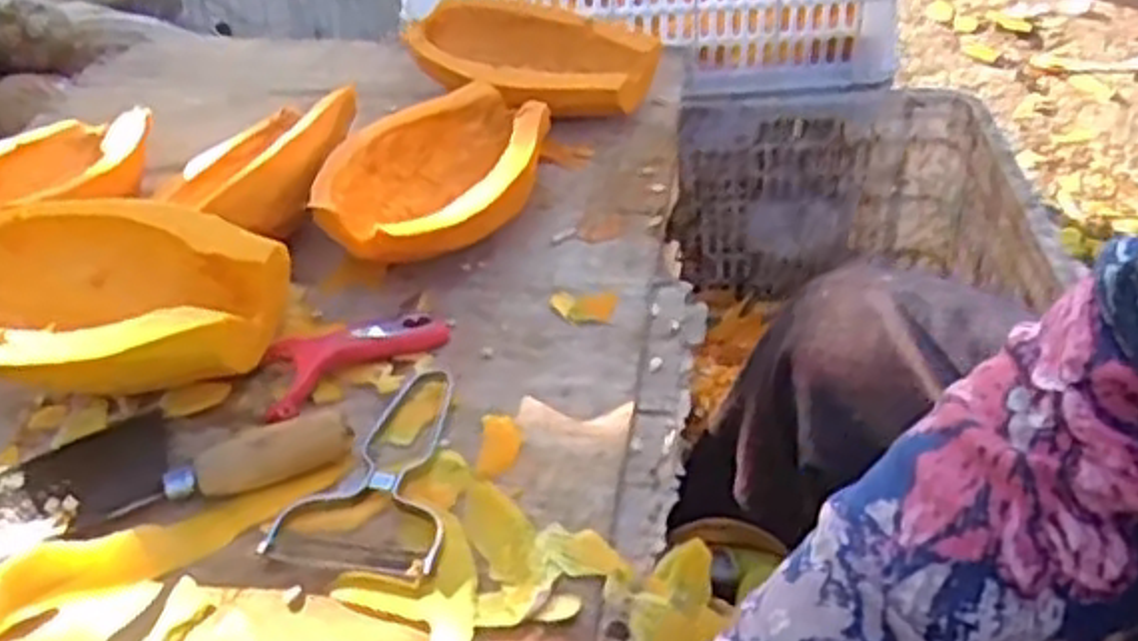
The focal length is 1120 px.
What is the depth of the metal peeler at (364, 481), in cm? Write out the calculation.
Edge pixels: (418, 370), (418, 582)
Actual size: about 12.0 cm
Apparent size = 582 - 370 = 212 px
Depth = focal length * actual size / apparent size = 1120 * 12.0 / 212 = 63.4 cm
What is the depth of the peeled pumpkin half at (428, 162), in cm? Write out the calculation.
Edge pixels: (307, 208), (551, 115)
Actual size: about 18.7 cm
Apparent size = sqrt((551 - 307)^2 + (208 - 115)^2) = 261 px
Depth = focal length * actual size / apparent size = 1120 * 18.7 / 261 = 80.2 cm
